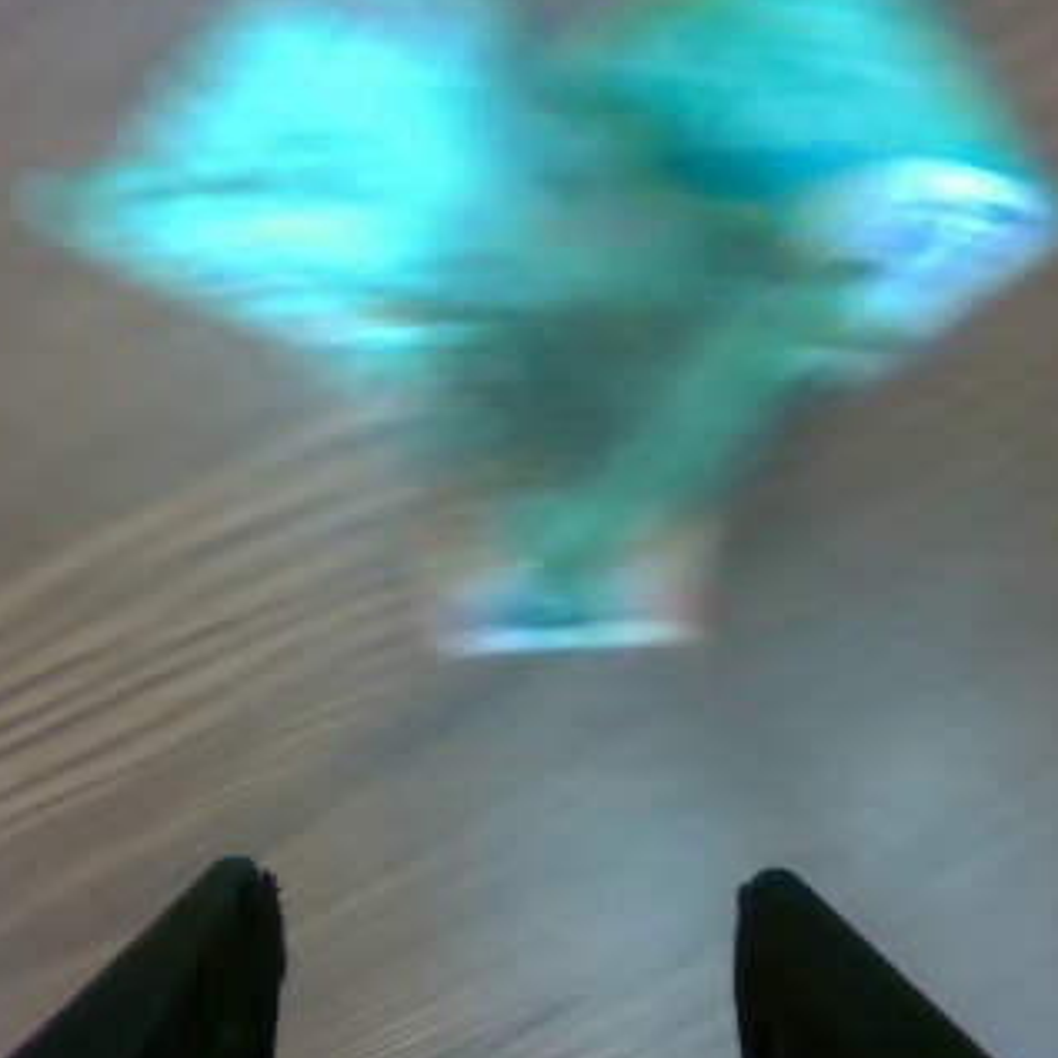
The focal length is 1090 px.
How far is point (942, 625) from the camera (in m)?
0.241
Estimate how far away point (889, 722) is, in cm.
24.9
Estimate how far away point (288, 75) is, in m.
0.204
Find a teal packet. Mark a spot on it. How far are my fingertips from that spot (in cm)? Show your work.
Where the fingertips would meet: pixel (532, 920), depth ≈ 9.5 cm
Teal packet: pixel (785, 58), depth ≈ 20.3 cm
Forward = object depth - fingertip depth = 20.3 - 9.5 = 10.8 cm
Right of the fingertips ≈ 4.8 cm
Down from the fingertips ≈ -12.3 cm
Straight-line distance = √(forward² + right² + down²) = √(10.8² + 4.8² + (-12.3)²) = 17.1 cm
